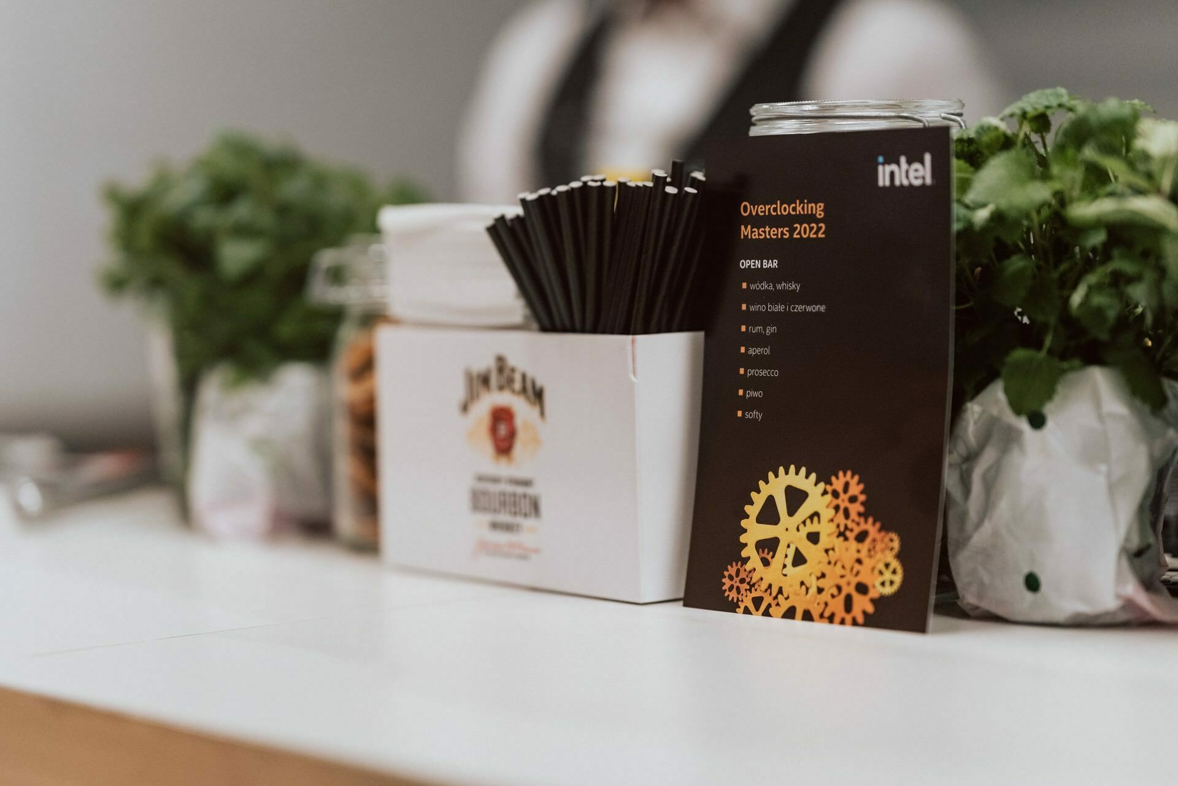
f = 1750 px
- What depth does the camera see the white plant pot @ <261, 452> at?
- approx. 1.04 m
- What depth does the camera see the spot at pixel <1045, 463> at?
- approx. 0.73 m
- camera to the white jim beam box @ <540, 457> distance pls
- approx. 0.83 m
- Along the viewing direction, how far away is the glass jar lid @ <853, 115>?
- approx. 0.77 m
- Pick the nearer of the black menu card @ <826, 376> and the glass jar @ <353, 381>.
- the black menu card
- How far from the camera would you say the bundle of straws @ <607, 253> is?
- approx. 0.80 m
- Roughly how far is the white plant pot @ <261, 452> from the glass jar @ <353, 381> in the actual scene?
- approx. 0.11 m
